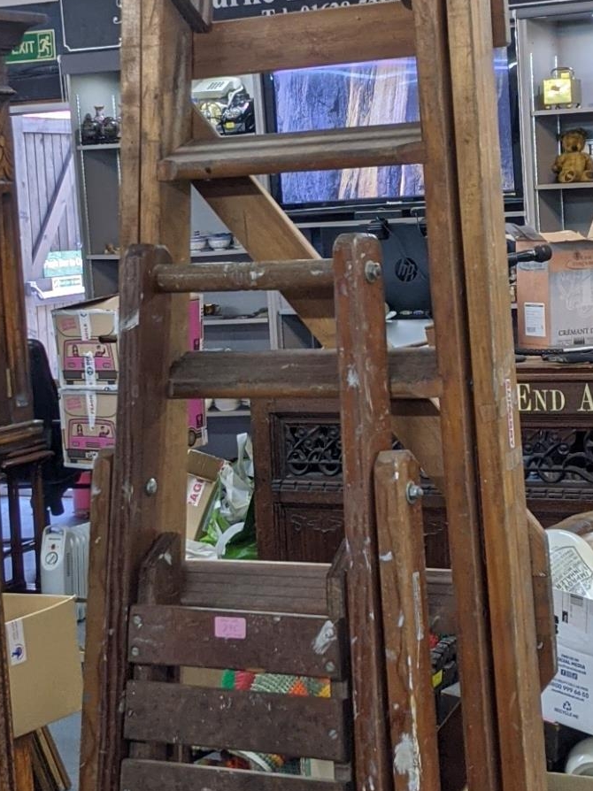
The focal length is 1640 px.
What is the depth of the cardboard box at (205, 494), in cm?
539.5
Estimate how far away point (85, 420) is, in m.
7.742
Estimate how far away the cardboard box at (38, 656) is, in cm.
363.5
